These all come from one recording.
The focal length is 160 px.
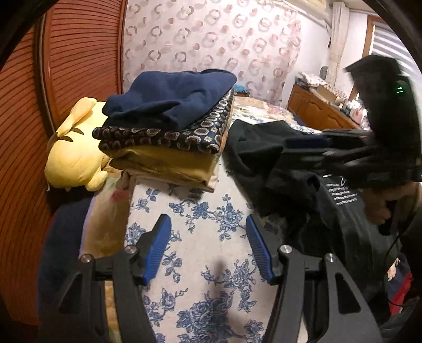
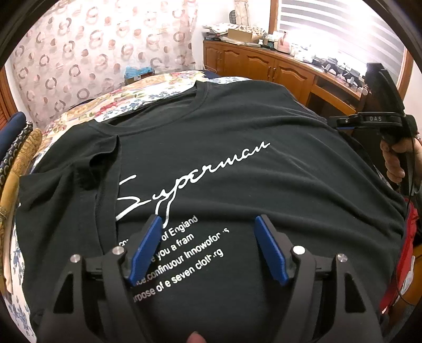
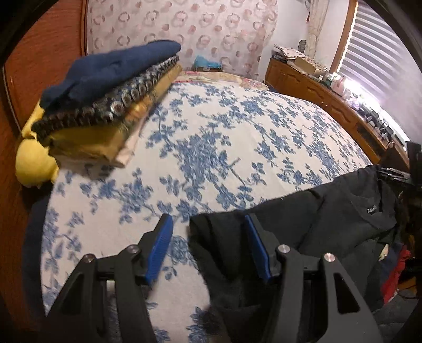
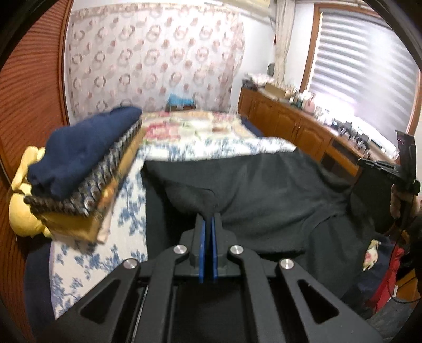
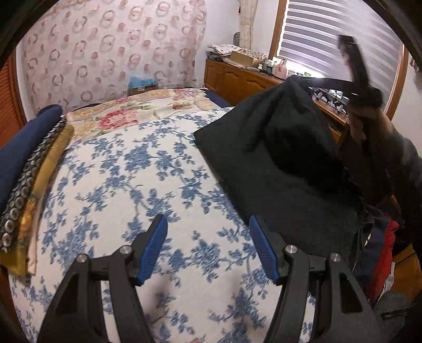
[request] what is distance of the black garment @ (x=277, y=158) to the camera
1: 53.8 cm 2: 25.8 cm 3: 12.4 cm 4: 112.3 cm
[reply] 2
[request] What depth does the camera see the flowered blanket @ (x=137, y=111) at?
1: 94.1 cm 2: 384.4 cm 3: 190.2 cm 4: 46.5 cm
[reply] 1
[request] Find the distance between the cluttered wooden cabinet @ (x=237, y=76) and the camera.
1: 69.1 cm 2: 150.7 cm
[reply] 2
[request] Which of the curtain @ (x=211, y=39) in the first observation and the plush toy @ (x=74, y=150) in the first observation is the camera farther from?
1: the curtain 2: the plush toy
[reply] 1
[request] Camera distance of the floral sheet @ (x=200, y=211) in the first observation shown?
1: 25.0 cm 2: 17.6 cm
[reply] 2
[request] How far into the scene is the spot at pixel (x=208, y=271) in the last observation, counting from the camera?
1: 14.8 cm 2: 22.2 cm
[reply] 1
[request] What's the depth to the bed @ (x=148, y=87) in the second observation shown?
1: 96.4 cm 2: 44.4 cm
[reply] 1
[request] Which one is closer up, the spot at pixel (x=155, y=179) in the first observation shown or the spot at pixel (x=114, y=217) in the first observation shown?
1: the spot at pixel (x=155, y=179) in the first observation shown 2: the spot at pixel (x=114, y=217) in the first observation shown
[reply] 1
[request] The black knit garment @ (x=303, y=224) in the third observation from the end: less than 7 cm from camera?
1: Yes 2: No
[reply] 2
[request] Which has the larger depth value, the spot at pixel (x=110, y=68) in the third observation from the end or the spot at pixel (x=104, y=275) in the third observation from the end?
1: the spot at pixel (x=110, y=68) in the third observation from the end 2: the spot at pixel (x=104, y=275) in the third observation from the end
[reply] 1
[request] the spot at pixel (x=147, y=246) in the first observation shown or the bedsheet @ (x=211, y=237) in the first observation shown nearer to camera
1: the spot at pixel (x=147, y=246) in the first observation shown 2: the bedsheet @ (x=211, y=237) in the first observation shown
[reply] 1
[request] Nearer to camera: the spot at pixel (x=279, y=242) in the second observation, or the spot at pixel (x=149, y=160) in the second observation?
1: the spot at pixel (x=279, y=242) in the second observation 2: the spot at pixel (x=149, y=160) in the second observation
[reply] 1
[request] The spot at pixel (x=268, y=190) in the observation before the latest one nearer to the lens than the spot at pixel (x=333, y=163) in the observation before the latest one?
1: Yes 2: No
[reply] 1
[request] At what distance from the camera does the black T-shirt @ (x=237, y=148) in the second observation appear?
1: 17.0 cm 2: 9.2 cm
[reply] 1
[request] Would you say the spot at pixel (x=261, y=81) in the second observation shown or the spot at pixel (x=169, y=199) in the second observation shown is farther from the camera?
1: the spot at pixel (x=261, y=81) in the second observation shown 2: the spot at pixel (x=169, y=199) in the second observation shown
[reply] 1
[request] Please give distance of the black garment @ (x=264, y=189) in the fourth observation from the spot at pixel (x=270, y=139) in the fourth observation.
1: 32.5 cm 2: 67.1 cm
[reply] 1
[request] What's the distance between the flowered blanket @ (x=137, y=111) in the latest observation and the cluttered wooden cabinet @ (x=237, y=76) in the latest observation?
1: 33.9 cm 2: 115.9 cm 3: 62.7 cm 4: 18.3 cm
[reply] 2
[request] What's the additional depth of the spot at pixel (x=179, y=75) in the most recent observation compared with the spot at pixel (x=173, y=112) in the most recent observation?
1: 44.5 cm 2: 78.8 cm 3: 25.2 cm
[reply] 2
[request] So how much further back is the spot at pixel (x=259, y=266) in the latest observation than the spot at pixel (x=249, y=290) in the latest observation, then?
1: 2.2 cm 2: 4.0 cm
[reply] 1
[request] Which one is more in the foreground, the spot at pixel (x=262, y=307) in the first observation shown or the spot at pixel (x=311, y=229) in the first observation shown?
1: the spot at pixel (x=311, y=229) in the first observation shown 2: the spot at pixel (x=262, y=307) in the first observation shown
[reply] 2
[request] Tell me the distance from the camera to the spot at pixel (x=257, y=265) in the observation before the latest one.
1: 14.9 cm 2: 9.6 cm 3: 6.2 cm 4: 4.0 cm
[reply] 3
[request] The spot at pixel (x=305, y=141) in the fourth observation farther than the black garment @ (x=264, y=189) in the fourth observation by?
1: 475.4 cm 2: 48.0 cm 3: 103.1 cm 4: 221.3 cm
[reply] 3
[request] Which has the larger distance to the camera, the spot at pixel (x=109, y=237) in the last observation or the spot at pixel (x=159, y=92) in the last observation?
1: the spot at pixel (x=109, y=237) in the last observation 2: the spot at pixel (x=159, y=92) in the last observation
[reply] 2
